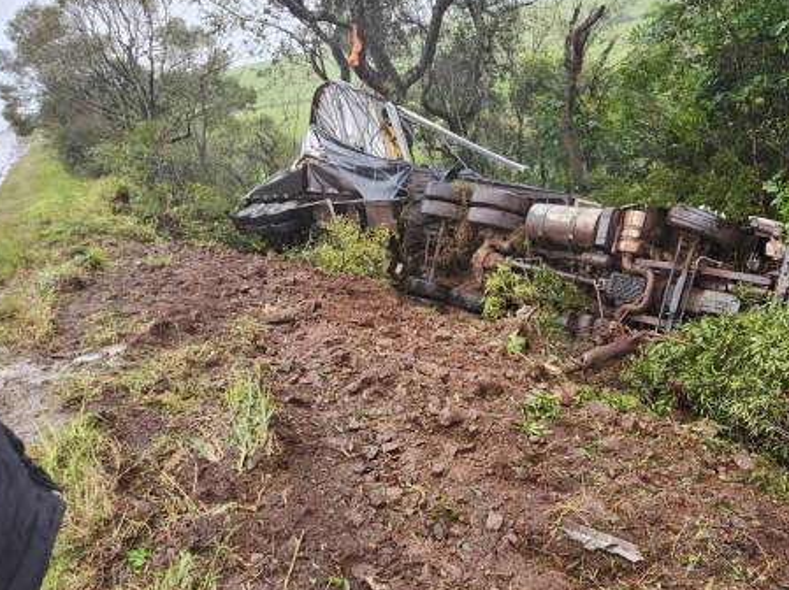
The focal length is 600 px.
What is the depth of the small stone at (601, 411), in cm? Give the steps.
Edge pixels: (586, 403), (616, 419)
Actual size ≈ 23.8 cm
Size in the image = sqrt((616 - 586)^2 + (419 - 403)^2) = 34 px
Depth = focal length * actual size / size in the image = 600 * 23.8 / 34 = 420.0 cm
